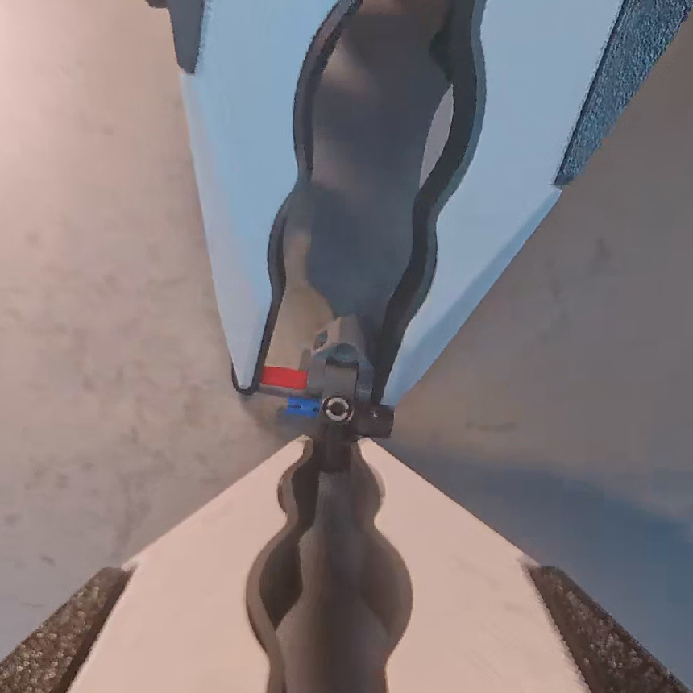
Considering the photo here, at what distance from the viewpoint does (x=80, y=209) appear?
173mm

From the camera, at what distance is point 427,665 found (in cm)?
7.3

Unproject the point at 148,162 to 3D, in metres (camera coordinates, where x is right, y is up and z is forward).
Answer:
(-0.051, 0.044, 0.184)

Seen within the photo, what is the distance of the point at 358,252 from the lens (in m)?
0.190

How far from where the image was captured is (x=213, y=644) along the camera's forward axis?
76 mm

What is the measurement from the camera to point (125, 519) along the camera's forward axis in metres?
0.143

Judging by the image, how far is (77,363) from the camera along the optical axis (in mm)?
156

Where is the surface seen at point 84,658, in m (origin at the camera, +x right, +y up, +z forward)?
(-0.033, -0.039, 0.073)

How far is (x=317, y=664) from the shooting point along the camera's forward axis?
139 mm

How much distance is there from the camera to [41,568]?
5.27 inches

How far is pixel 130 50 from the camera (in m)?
0.196
